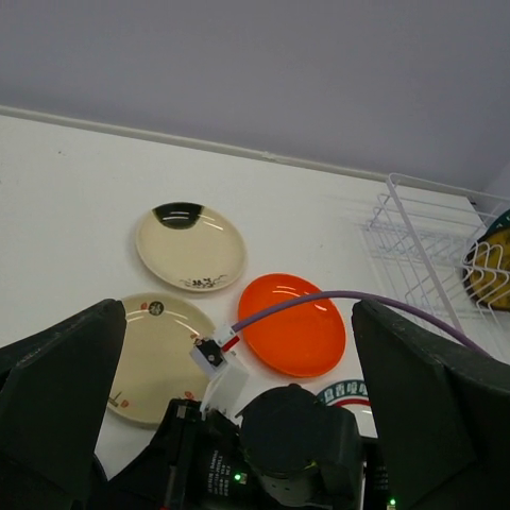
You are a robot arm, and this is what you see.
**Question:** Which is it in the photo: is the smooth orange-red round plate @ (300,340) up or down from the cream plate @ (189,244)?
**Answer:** Down

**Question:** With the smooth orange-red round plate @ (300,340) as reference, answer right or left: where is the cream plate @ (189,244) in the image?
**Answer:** Left

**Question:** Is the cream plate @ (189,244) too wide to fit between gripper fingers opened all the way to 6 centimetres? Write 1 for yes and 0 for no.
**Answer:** 1

